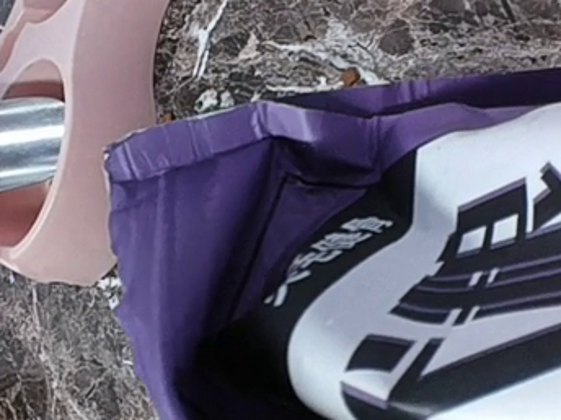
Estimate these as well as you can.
(1) Quick one: the spot at pixel (295, 10) or the spot at pixel (504, 303), which is farther out from the camera?
Solution: The spot at pixel (295, 10).
(2) Work out how far the bag at (542, 267) is from the camera's viewpoint.
Solution: 6.4 centimeters.
(3) Between the spot at pixel (251, 20) and the spot at pixel (480, 357), what's closest to the camera?
Solution: The spot at pixel (480, 357).
(4) Is the spot at pixel (442, 243) more than 5 centimeters from where the picture was taken? Yes or no?
Solution: Yes.
(5) the depth at the spot at pixel (302, 183)?
Solution: 12.0 centimeters.
(6) Find out if the spot at pixel (550, 56) is farther than 29 centimeters from the camera
Yes or no?
Solution: No.
